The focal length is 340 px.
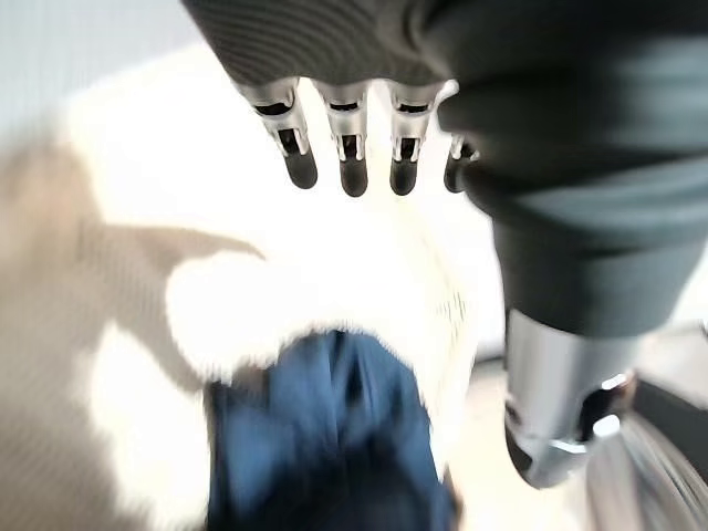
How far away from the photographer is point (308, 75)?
82 millimetres

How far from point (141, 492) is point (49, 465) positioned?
0.054 meters

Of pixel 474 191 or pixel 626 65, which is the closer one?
pixel 626 65

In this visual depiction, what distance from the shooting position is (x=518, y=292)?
0.086 m

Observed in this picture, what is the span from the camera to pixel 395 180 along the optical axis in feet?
0.607

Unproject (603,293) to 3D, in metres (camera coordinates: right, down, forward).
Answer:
(0.048, 0.002, 0.069)

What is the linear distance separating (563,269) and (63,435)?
272 millimetres

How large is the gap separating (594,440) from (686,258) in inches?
2.78

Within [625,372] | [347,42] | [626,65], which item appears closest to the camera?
[626,65]

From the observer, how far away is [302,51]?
0.073 meters

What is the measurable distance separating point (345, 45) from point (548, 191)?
48mm

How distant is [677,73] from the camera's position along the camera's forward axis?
0.043 m

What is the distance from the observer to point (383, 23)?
0.060 meters

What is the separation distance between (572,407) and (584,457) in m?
0.032

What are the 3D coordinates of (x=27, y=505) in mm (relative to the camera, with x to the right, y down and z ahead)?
(-187, 123, 190)

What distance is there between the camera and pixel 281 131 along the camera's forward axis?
131mm

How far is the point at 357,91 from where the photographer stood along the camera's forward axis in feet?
0.394

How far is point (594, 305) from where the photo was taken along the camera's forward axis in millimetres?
72

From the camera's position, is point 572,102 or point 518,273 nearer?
point 572,102

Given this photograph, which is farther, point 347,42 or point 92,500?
point 92,500

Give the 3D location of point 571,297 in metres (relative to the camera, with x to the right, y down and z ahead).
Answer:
(0.044, 0.002, 0.073)

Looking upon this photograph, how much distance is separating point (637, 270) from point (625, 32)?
42 millimetres

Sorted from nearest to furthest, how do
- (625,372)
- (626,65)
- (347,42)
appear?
(626,65) → (347,42) → (625,372)
